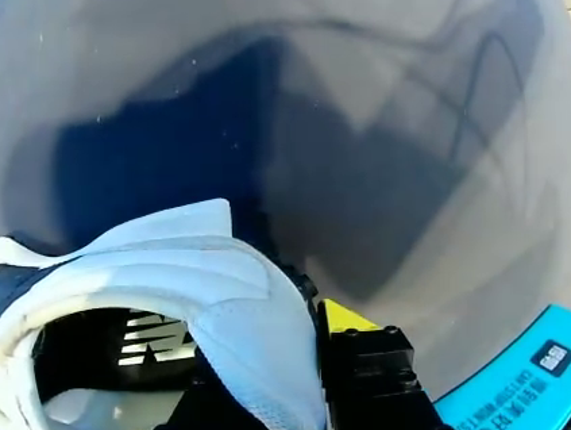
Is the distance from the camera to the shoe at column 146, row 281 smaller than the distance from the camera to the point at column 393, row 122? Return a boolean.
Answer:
True
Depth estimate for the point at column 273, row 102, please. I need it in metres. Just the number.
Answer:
0.152
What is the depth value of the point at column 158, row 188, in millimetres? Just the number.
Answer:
147
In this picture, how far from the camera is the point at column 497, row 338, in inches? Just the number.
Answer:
9.9
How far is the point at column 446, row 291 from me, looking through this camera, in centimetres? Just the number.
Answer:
20.9
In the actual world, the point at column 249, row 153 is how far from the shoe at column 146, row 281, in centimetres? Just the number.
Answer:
9.2
